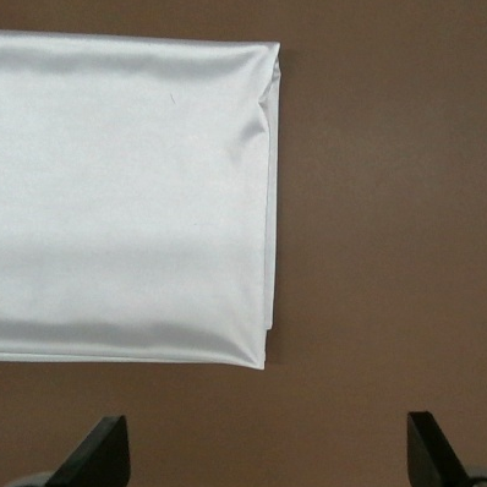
Prompt: how much to move the arm left or right and up or down so it lines up with the white cloth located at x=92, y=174
Response: 0.209 meters left, then 0.097 meters up.

Prompt: I need the approach-axis distance from the fingertips to the white cloth.
Response: 0.359 meters.

